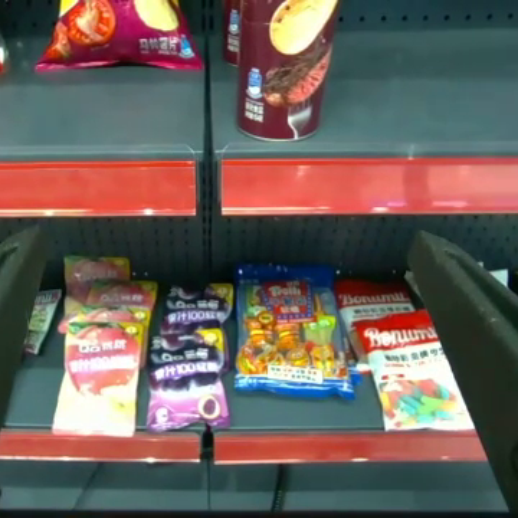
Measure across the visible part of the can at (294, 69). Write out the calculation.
Real size ≈ 6.1 cm
Endpoints: (239, 67), (327, 71)
Size in pixels = √((327 - 239)² + (71 - 67)²) = 88 px
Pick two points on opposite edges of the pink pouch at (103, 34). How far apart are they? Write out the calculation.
Real size ≈ 13.5 cm
Endpoints: (53, 35), (188, 33)
Size in pixels = √((188 - 53)² + (35 - 33)²) = 135 px
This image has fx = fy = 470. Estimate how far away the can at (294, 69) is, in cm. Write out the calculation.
Depth = focal length · real size / size in pixels = 470 · 6.1 / 88 = 32.6 cm
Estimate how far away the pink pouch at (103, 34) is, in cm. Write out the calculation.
Depth = focal length · real size / size in pixels = 470 · 13.5 / 135 = 47.0 cm
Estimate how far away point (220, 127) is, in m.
0.366
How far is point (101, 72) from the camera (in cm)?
47.0
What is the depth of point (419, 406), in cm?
62.3
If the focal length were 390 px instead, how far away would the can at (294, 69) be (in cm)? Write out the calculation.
Depth = focal length · real size / size in pixels = 390 · 6.1 / 88 = 27.0 cm
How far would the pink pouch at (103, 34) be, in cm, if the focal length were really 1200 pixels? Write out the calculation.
Depth = focal length · real size / size in pixels = 1200 · 13.5 / 135 = 120.0 cm
